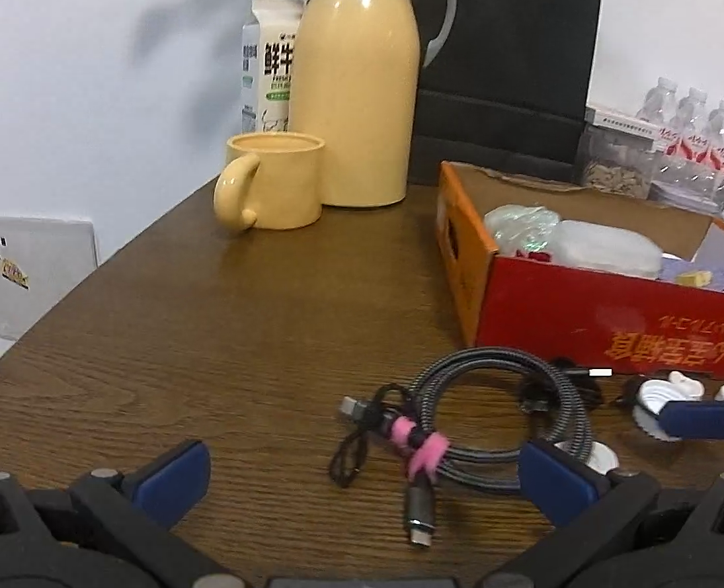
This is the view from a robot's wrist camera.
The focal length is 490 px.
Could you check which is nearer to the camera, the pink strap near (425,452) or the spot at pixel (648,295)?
The pink strap near (425,452).
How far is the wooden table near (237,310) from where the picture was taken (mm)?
323 mm.
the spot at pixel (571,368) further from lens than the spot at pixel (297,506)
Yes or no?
Yes.
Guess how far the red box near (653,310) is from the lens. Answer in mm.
260 mm.
